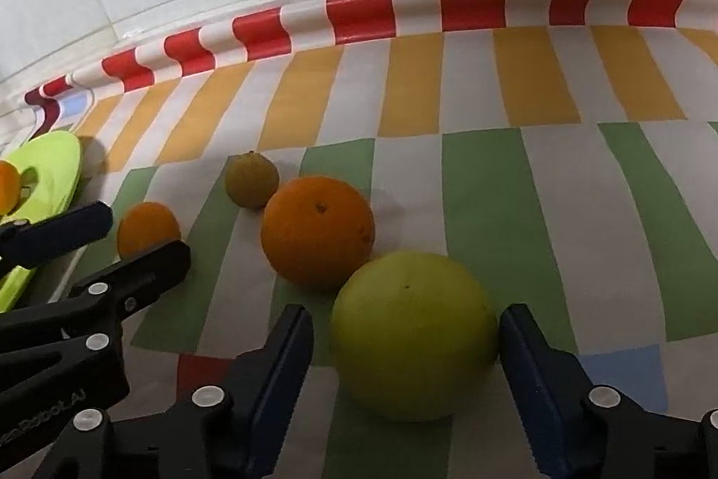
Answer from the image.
Tell me how wide the large orange is. Report lengths in centimeters.
Answer: Around 4.1 cm
I want to know how far the large orange at pixel (x=318, y=232) is from the large yellow-green fruit at pixel (x=414, y=334). Report lengths in centimeters.
Answer: Around 5.5 cm
please estimate depth for the large orange
Report lengths in centimeters.
Answer: Around 14.1 cm
